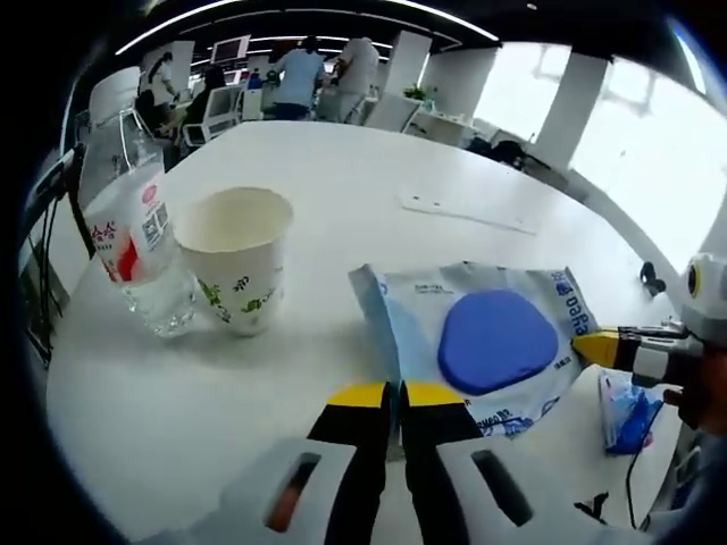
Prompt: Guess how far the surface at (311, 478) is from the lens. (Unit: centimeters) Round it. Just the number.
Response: 4

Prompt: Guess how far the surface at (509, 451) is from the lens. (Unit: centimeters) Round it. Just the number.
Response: 5

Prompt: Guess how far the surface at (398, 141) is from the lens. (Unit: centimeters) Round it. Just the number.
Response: 65

